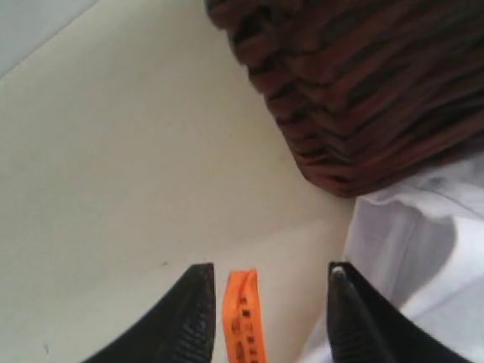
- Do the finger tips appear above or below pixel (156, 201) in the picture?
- In the picture, the finger tips are below pixel (156, 201).
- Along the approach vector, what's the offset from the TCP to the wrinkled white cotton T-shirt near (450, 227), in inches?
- About 1 inch.
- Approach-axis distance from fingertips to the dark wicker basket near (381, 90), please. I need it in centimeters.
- That'd be 2 centimeters.
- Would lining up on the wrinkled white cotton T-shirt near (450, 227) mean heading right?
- yep
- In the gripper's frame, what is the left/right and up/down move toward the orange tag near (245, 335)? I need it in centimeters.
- Go 1 centimeter to the left and 3 centimeters down.
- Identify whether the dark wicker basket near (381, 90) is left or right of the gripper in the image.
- My answer: right.
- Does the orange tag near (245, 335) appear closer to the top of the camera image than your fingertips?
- Nope.
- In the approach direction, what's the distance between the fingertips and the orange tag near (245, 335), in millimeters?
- Approx. 18 millimeters.
